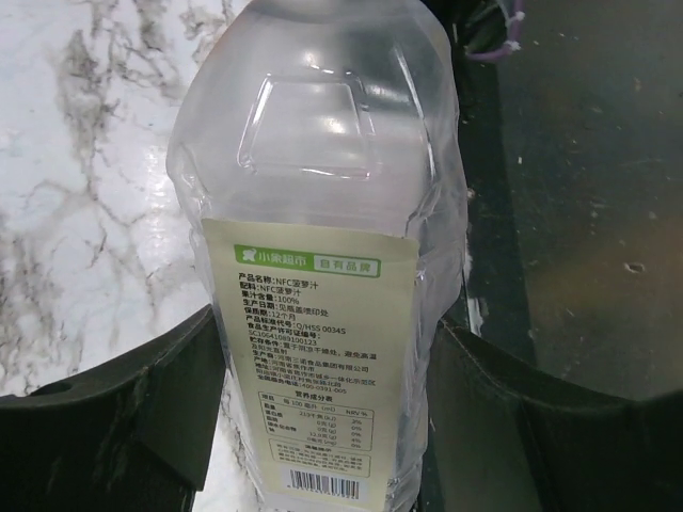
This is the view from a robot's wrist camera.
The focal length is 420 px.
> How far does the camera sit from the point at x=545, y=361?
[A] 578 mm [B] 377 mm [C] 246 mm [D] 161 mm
[B]
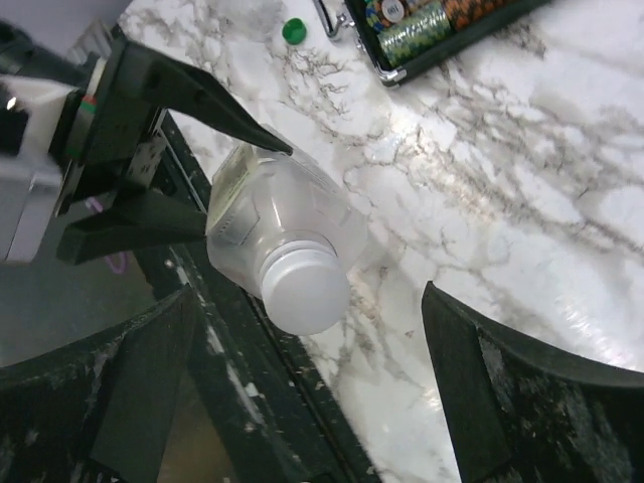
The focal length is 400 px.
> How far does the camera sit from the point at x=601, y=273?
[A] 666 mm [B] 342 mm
[B]
